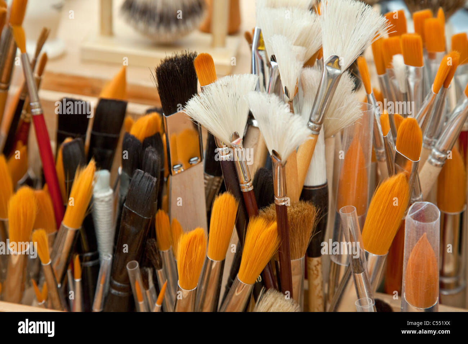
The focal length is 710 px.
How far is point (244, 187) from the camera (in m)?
0.391
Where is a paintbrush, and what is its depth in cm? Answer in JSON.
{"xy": [279, 150], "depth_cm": 36.6}
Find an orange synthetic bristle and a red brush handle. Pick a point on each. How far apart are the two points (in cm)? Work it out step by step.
Orange synthetic bristle: at (385, 214), depth ≈ 38.8 cm
Red brush handle: at (48, 166), depth ≈ 46.8 cm
Difference in the image plane ≈ 20.6 cm
Depth difference = 46.8 - 38.8 = 8.0 cm
Total distance = √(difference in the image plane² + depth difference²) = √(20.6² + 8.0²) = 22.1 cm
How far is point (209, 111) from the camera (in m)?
0.380
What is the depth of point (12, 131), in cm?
51.1
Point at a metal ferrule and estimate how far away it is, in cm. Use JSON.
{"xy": [324, 93], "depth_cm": 38.6}
